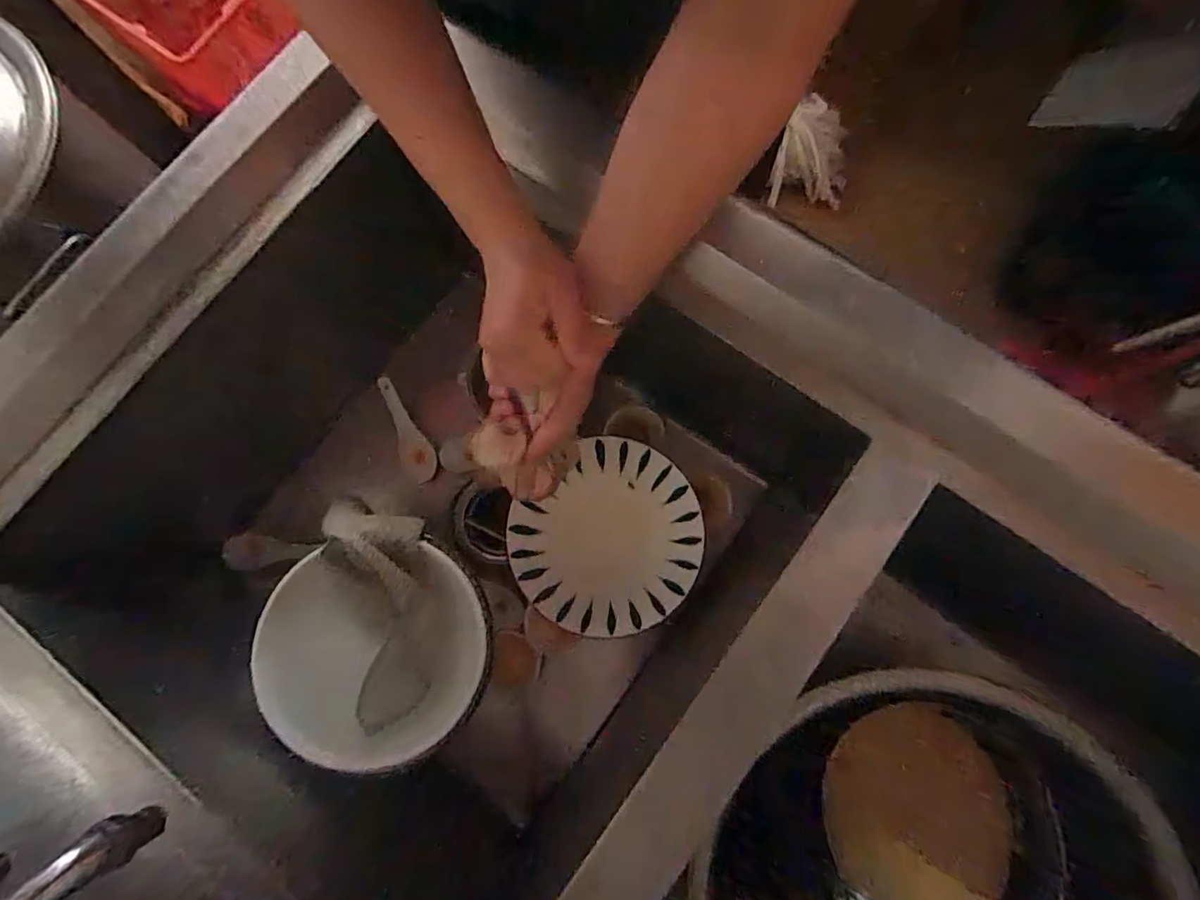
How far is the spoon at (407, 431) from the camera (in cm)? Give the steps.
Edge pixels: (386, 376), (422, 484)
Real span parallel to the image plane ~ 12.9 cm
Span in the image = sqrt((422 - 386)**2 + (484 - 376)**2) = 114 px
Focal length ~ 530 px
Distance = focal length * real span / span in the image = 530 * 12.9 / 114 = 60.0 cm
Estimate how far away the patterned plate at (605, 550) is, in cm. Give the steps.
Edge pixels: (605, 436), (605, 639)
Real span parallel to the image plane ~ 20.5 cm
Span in the image = 639 - 436 = 203 px
Distance = focal length * real span / span in the image = 530 * 20.5 / 203 = 53.5 cm
